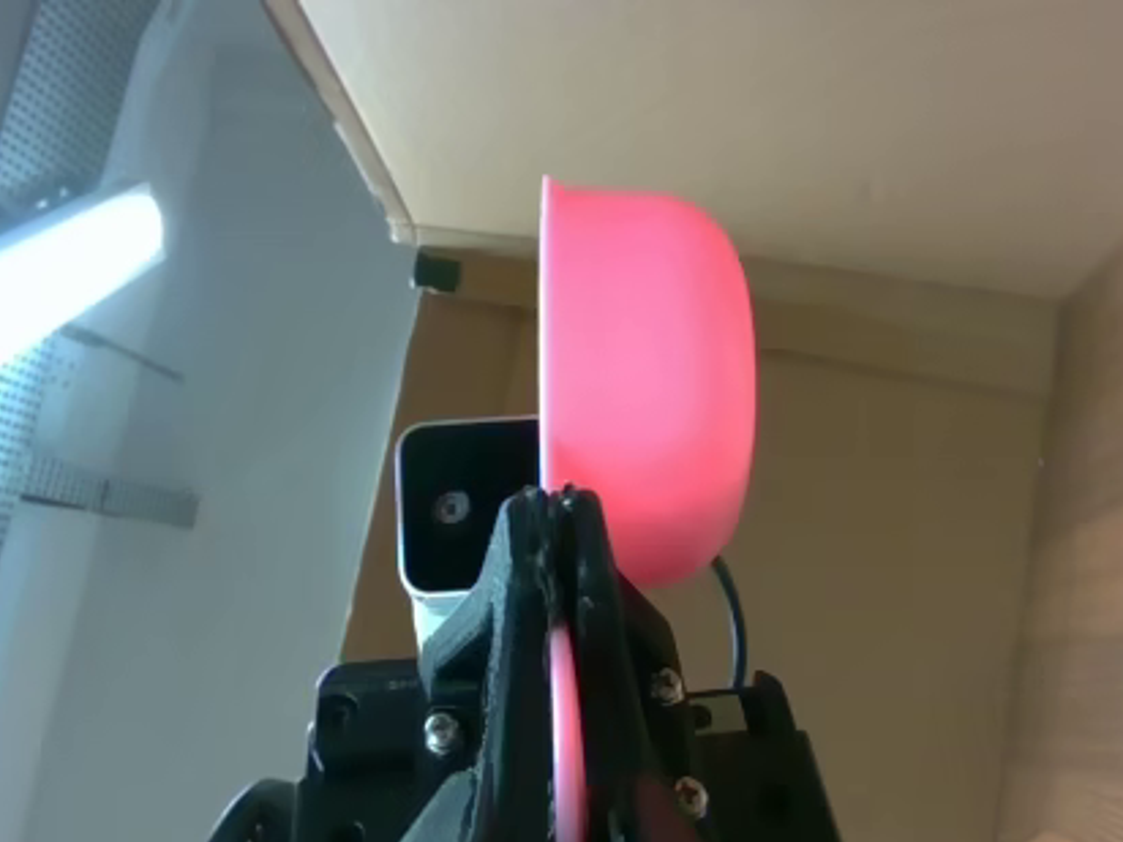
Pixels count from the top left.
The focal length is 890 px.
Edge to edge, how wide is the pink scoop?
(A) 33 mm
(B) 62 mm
(A)
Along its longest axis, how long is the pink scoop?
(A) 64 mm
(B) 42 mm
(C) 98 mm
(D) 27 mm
(A)
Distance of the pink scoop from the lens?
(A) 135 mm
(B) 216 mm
(A)
